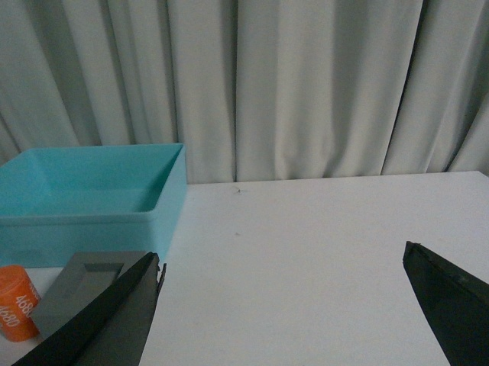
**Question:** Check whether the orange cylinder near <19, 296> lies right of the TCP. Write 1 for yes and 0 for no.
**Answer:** 0

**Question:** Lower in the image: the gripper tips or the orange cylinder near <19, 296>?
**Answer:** The orange cylinder near <19, 296> is lower in the image.

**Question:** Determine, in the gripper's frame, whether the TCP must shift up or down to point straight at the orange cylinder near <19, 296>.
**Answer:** Shift down.

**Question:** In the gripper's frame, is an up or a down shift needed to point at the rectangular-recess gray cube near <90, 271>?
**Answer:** Move the gripper down.

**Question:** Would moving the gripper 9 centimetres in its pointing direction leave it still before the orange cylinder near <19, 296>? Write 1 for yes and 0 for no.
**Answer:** 1

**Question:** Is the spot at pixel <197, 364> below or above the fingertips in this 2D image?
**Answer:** The spot at pixel <197, 364> appears below the fingertips in the 2D image.

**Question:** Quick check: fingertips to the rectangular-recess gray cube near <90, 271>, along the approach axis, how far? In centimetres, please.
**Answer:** Approx. 18.6 centimetres.

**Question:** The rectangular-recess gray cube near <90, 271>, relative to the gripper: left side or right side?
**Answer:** That's left.

